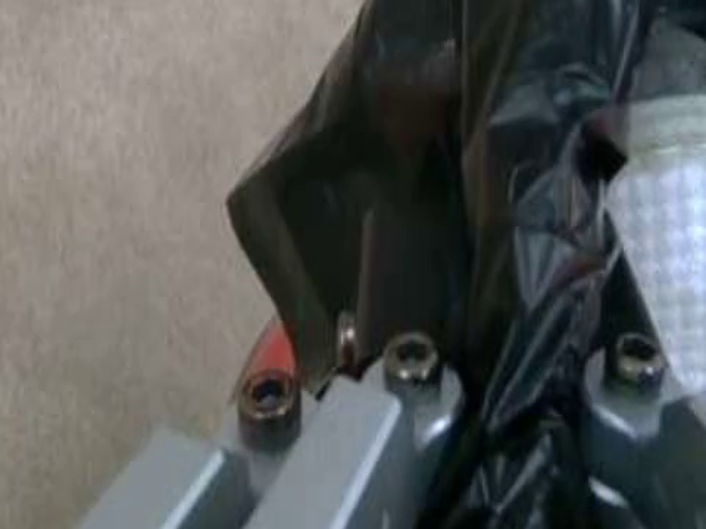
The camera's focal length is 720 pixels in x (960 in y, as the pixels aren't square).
What's the distance to the spot at pixel 37,509 from the camera position? Reply in plain English.
It's 44.0 centimetres away.

How much distance separates the camera from the spot at pixel 53,175? Reply in plain English.
The spot at pixel 53,175 sits about 48.1 centimetres away.

What is the Euclidean distance between the spot at pixel 634,473 and the spot at pixel 53,175? Reply in plain English.
~45.7 centimetres

So how much further back is the spot at pixel 218,259 than the spot at pixel 13,288, then? Reply in plain English.
by 7.6 centimetres

